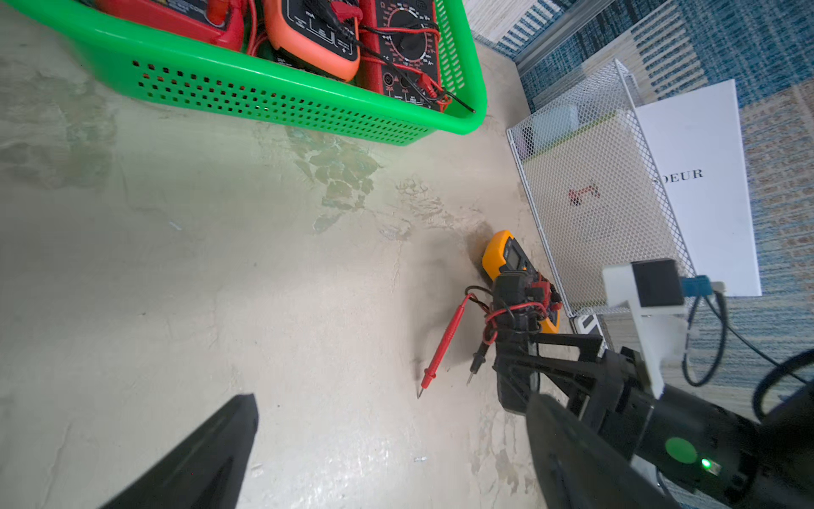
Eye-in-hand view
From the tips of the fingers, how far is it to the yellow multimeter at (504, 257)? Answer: ~30.4 cm
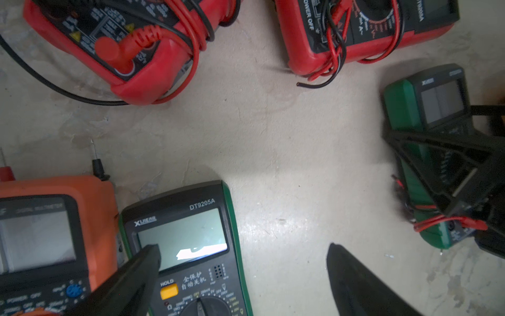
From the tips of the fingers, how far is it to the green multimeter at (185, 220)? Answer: ~6.1 cm
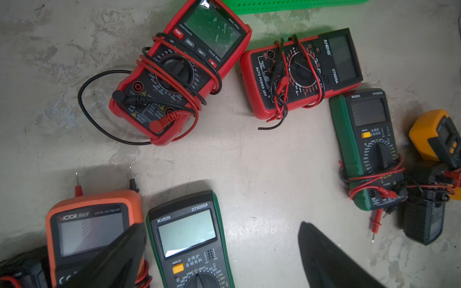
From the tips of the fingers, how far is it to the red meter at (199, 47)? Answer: ~16.8 cm
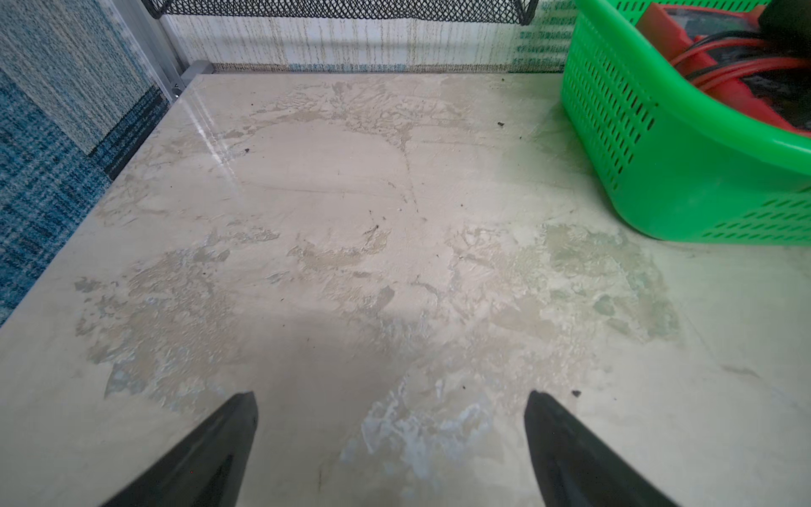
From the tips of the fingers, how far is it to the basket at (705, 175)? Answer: ~19.6 cm
